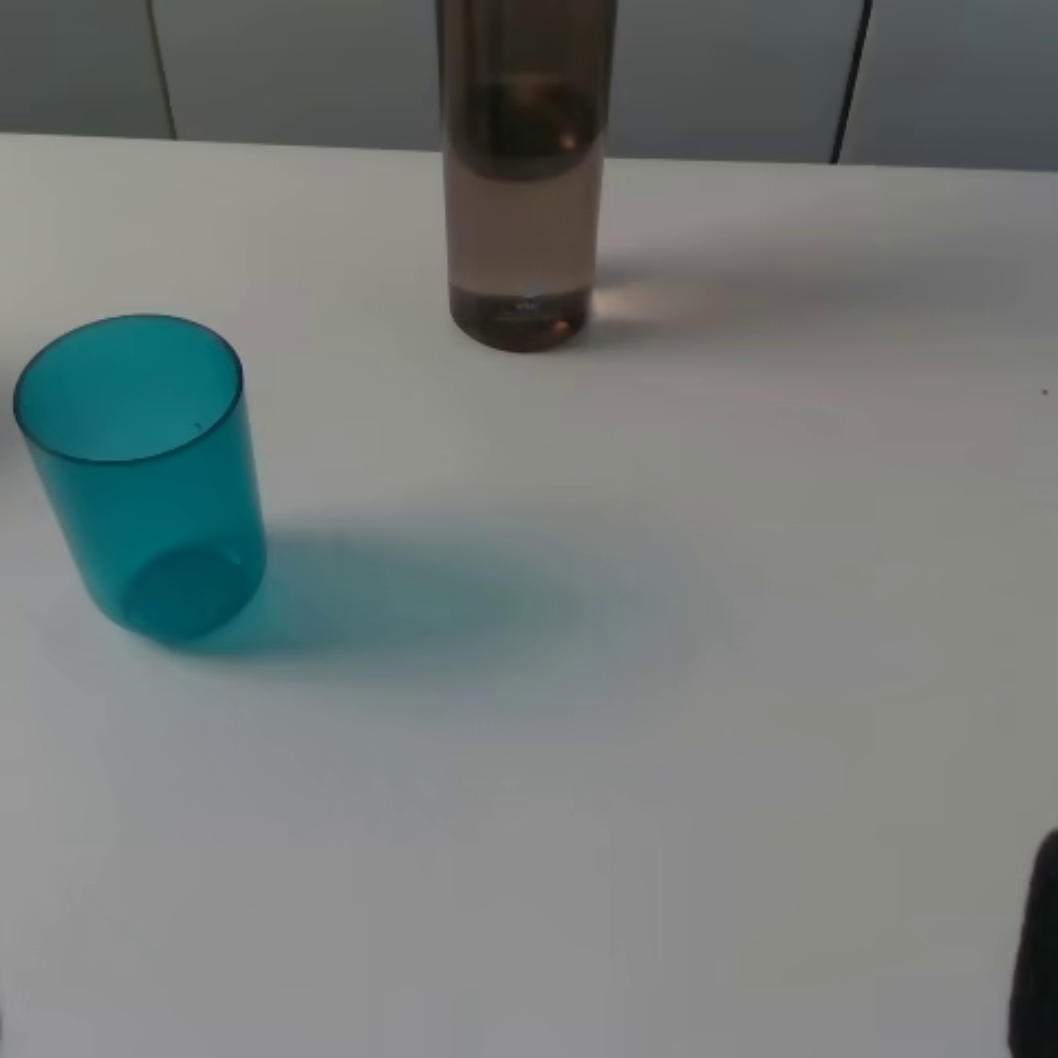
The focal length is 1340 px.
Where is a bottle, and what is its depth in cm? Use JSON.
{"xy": [527, 65], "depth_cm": 48.0}
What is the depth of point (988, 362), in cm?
57.3
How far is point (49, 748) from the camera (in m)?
0.43
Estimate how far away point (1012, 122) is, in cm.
80.6
